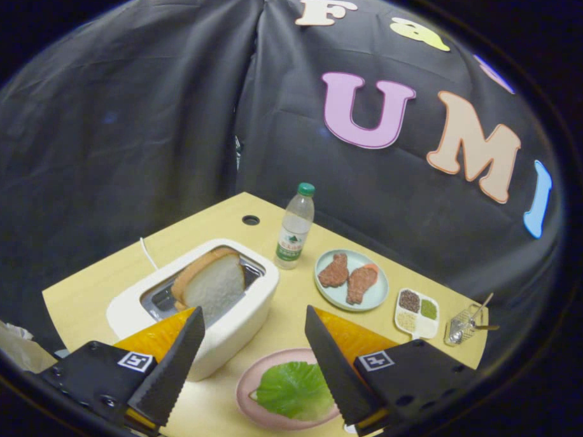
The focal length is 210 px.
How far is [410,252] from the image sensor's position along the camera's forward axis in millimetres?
667

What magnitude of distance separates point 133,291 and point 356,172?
68.5 centimetres

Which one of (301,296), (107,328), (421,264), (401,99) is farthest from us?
(421,264)

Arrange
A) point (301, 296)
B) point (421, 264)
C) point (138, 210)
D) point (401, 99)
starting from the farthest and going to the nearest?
point (421, 264)
point (138, 210)
point (401, 99)
point (301, 296)

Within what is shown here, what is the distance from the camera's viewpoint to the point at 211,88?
22.20 inches

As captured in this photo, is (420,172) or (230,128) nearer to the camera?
(420,172)

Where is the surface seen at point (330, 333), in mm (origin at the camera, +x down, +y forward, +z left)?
(75, 102, -25)

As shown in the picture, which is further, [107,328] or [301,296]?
[301,296]

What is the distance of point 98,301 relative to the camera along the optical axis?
0.251 metres

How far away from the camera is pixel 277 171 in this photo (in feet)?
2.590

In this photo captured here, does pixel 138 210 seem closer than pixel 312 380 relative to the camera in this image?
No

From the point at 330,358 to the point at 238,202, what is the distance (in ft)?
2.211

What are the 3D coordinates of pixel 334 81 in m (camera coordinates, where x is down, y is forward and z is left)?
(-0.527, 0.545, -0.166)

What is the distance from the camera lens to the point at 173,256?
1.395 ft

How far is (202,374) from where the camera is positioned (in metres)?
0.184

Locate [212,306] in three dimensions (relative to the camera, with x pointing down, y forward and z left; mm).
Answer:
(105, 188, 79)

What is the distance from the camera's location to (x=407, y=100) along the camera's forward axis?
46.7 centimetres

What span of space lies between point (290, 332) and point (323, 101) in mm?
757

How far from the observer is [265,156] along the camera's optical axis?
0.784 meters

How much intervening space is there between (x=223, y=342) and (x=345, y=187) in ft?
2.134

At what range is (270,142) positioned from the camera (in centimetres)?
75.1

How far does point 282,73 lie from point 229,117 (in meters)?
0.293

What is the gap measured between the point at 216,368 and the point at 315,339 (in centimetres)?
24.1
